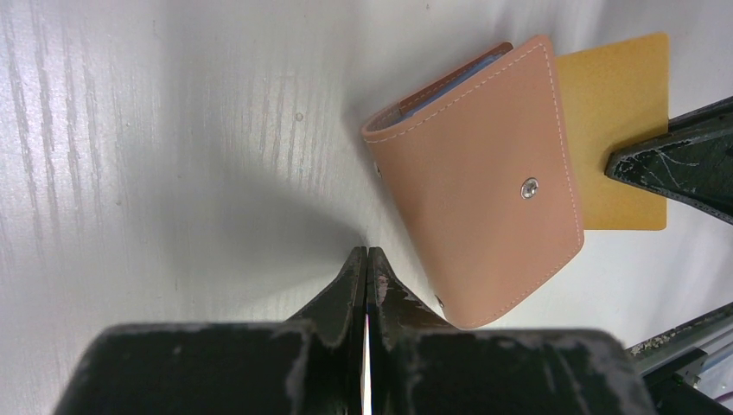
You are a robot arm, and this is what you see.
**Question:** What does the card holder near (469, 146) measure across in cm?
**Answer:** Roughly 7.1 cm

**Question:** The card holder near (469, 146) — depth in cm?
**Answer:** Roughly 13.0 cm

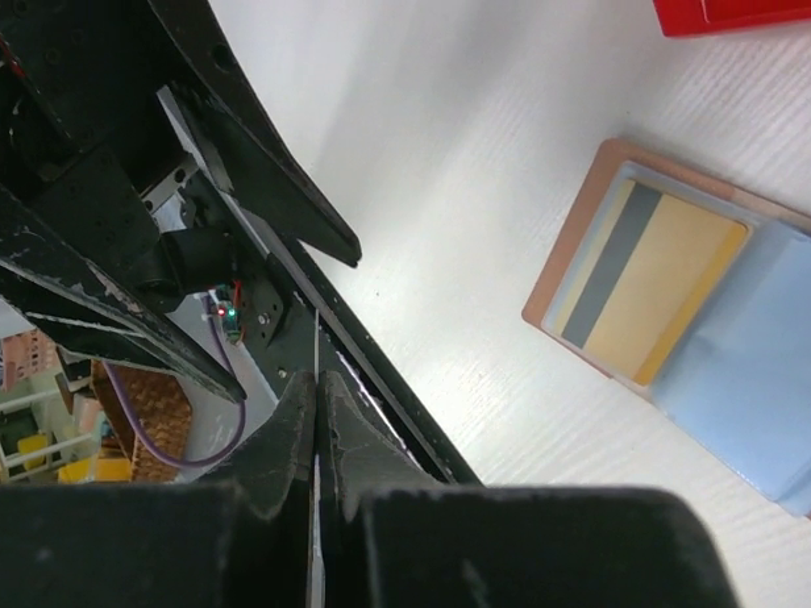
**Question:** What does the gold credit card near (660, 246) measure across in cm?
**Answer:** Roughly 5.9 cm

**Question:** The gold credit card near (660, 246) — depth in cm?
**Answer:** Roughly 25.1 cm

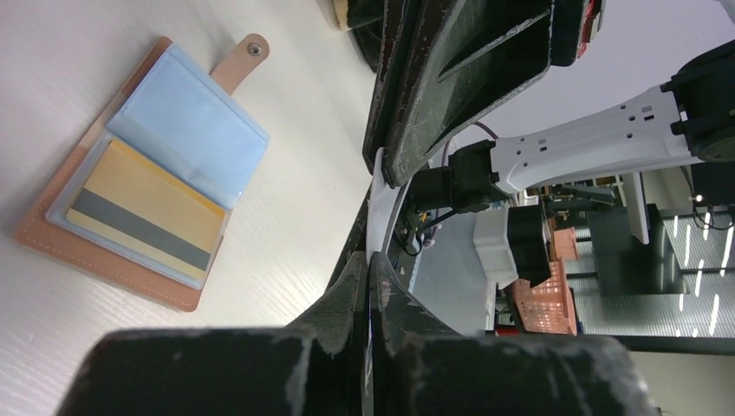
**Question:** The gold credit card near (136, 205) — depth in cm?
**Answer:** Roughly 21.8 cm

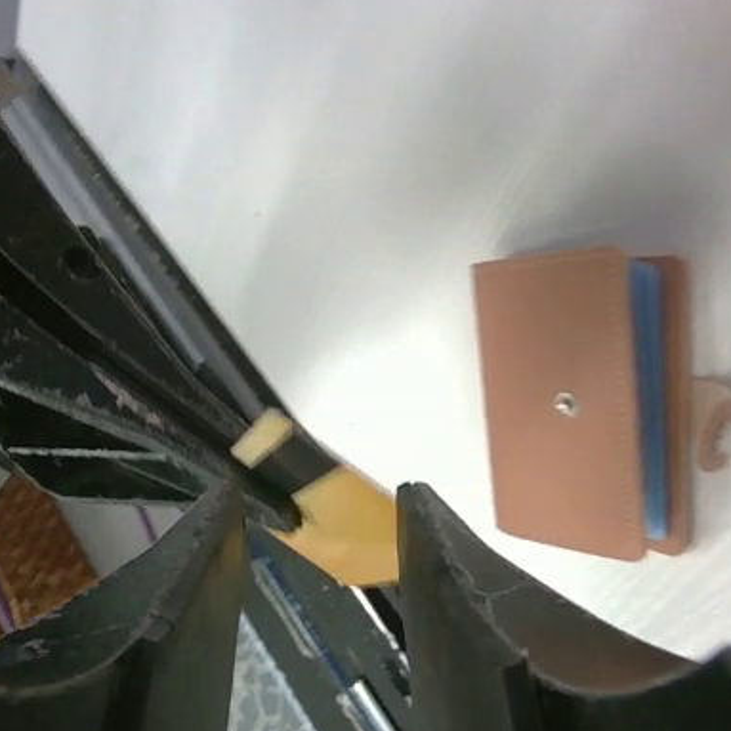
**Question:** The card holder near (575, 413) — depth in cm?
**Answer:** Roughly 27.9 cm

